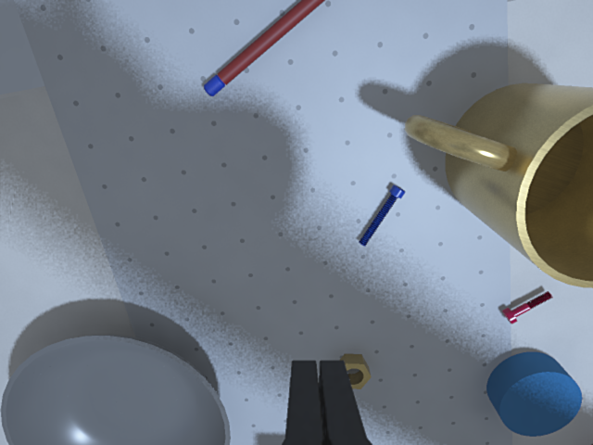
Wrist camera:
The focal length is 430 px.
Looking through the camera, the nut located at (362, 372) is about 268 mm away.
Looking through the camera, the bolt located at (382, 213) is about 237 mm away.
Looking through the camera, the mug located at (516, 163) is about 161 mm away.
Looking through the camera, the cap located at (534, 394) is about 262 mm away.
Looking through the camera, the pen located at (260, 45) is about 207 mm away.
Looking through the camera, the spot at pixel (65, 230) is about 247 mm away.
